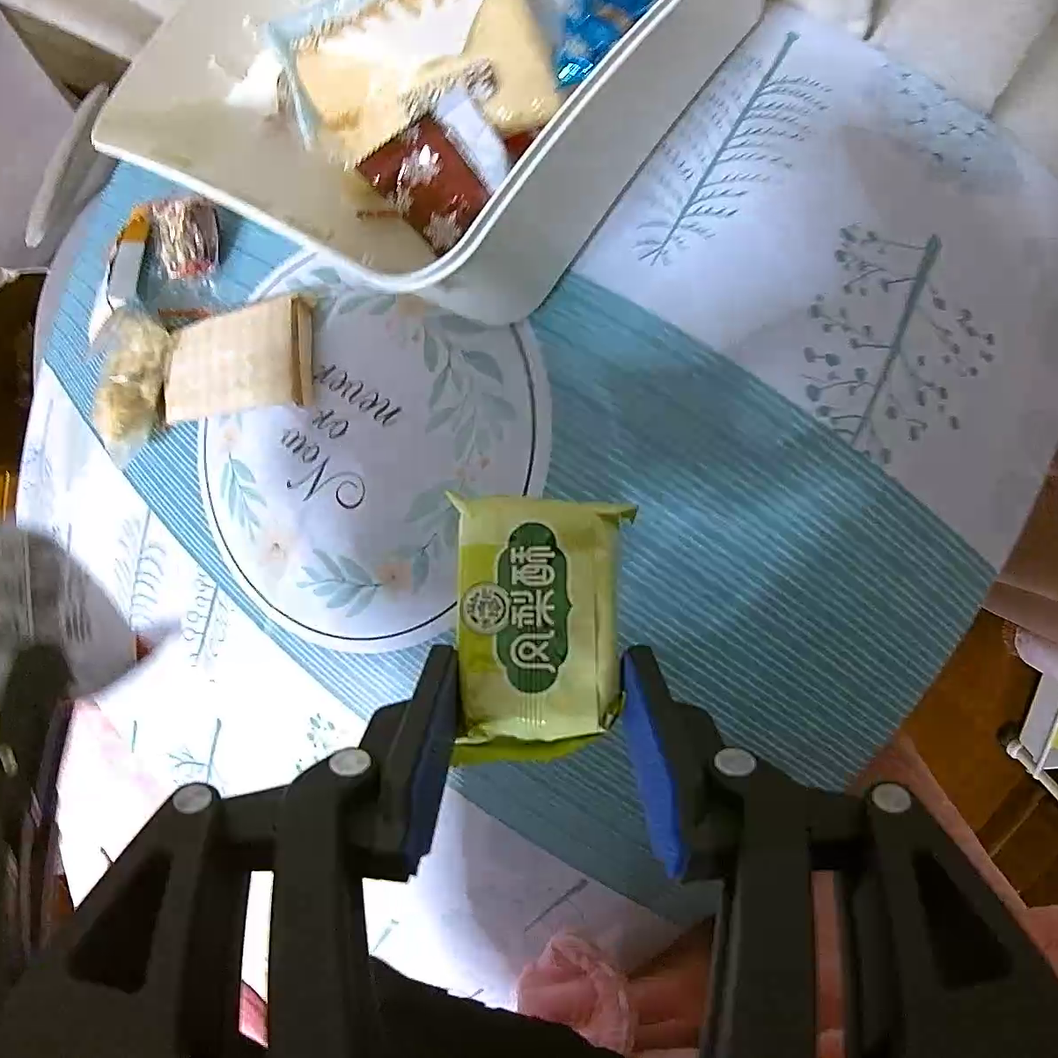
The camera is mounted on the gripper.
### length the green packet at (540, 616) please
Give it in inches. Reply in plain English.
Probably 2.2 in.

### the green packet at (540, 616) how wide
Give it in inches. Reply in plain English.
I'd estimate 1.4 in.

### How far into the scene is the green packet at (540, 616), counting from the camera? Give it in inches. Reply in plain English.
Maybe 4.6 in.

